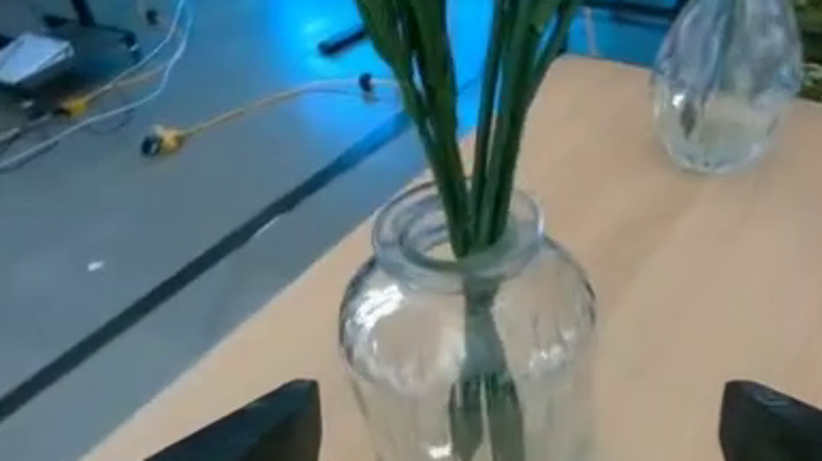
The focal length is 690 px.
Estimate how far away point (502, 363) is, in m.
0.14
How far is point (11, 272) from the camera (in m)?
2.17
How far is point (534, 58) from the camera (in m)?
0.13
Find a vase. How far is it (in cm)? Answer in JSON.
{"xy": [464, 329], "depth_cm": 14.3}
